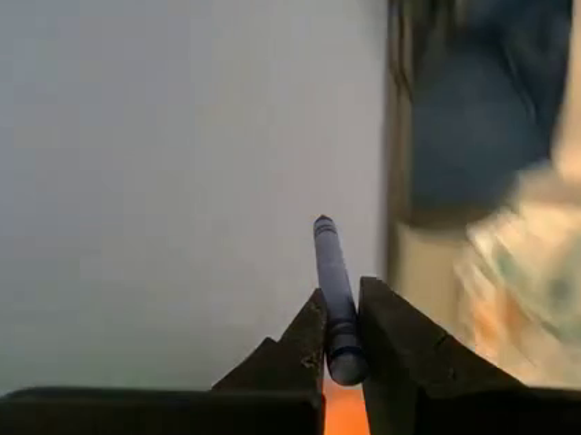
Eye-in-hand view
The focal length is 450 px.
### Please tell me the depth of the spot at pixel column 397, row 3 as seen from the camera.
Depth: 292 millimetres.

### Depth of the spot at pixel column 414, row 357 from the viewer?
That's 67 millimetres.

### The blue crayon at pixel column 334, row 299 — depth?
I'd say 94 millimetres.

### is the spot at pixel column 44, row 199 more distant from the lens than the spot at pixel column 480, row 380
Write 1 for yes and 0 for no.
1

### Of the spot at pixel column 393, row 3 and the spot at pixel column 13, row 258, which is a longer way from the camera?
the spot at pixel column 393, row 3

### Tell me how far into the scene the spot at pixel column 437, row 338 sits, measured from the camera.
About 74 millimetres.

